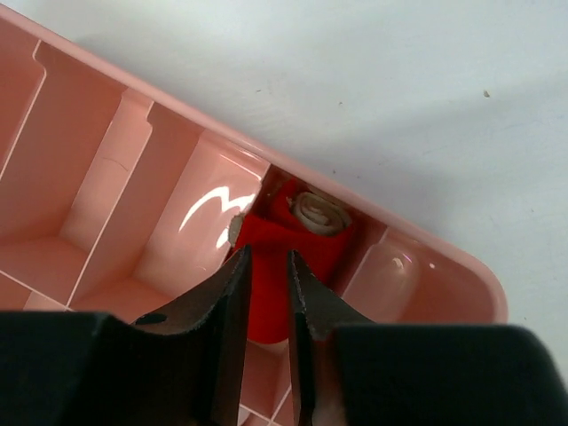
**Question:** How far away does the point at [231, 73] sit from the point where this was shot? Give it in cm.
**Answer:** approx. 22.8cm

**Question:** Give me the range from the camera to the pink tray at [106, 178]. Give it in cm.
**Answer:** approx. 23.8cm

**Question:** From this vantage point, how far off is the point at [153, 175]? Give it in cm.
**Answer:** approx. 20.1cm

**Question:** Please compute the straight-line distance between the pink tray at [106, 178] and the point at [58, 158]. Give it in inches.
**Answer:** approx. 1.3in

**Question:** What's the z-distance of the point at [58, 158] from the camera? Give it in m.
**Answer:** approx. 0.211m

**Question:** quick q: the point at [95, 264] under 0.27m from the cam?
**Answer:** yes

